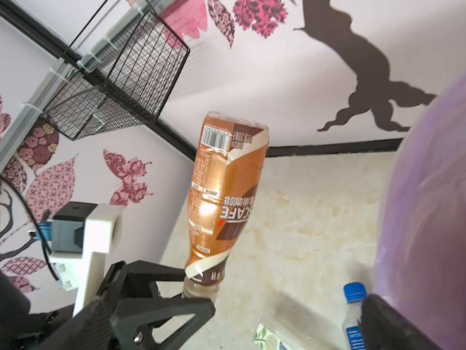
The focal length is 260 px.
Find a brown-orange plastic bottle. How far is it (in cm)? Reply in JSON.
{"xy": [226, 199], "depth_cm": 19.6}
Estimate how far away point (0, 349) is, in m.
0.206
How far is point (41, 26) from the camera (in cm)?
59.1
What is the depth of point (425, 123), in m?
0.157
